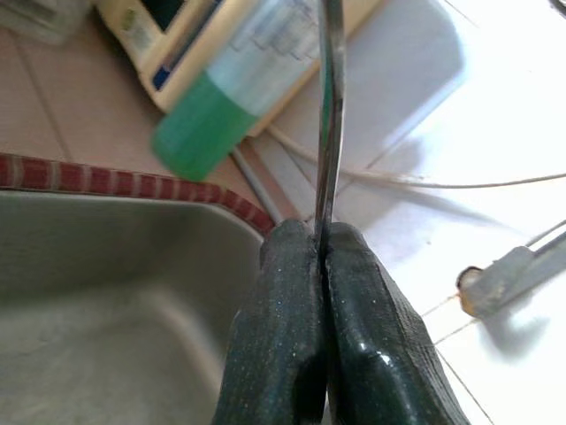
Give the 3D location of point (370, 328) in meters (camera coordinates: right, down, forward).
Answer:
(0.014, 0.020, 0.058)

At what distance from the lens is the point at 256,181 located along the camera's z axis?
39.3 centimetres

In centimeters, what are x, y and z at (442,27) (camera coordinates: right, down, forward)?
(17.3, -19.5, 38.2)

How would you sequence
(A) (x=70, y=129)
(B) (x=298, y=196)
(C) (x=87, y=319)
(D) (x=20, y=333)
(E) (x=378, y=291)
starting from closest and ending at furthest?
(E) (x=378, y=291) → (A) (x=70, y=129) → (D) (x=20, y=333) → (C) (x=87, y=319) → (B) (x=298, y=196)

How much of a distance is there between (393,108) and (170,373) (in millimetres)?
365

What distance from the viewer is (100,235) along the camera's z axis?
10.54 inches

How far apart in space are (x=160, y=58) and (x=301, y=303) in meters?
0.307

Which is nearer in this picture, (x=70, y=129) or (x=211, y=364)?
(x=70, y=129)

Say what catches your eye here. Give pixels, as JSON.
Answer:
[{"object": "thin metal utensil", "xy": [329, 116]}]

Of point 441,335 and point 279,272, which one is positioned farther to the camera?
point 441,335

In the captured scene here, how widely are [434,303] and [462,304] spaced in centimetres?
7.5

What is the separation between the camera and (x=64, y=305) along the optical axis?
0.297 metres

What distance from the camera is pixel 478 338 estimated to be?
0.348 m

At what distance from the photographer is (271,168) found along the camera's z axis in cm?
46.1

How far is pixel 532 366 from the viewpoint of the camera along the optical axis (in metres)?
0.328

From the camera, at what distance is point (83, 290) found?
1.010ft

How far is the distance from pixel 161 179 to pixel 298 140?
20.9 centimetres

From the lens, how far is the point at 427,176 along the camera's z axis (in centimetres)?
37.6
